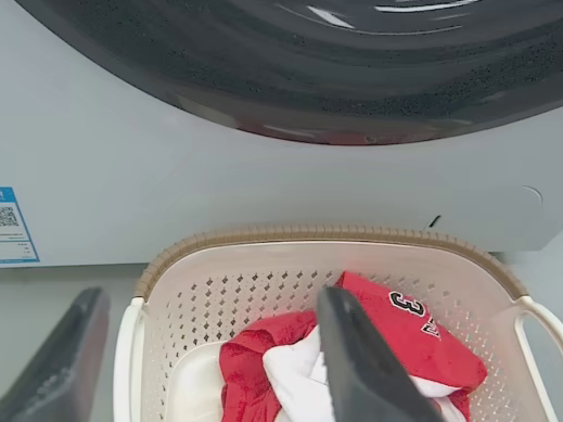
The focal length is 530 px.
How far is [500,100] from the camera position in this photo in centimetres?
36.4

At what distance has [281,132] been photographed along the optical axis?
342mm

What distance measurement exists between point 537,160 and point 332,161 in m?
0.179

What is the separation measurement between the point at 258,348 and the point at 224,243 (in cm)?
10.8

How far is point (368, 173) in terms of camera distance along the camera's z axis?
17.51 inches

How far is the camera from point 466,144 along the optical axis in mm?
439

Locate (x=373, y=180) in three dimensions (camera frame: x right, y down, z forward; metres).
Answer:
(0.075, -0.024, 0.453)

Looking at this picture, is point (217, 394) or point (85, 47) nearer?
point (85, 47)

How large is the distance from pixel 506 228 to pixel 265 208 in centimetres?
25.8

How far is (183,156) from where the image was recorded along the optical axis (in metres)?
0.388

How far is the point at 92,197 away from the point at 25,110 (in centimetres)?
9.5

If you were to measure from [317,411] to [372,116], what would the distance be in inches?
8.03

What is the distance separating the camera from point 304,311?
0.458 meters

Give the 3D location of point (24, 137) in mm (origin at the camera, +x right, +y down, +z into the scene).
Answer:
(-170, -50, 344)

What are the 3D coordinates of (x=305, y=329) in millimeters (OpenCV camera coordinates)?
(21, 99, 442)

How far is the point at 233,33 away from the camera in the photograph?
29.7 centimetres

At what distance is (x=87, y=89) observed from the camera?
0.326 metres

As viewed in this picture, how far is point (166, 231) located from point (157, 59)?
19.4cm

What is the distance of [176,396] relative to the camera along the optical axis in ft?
1.403

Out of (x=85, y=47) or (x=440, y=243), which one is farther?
(x=440, y=243)
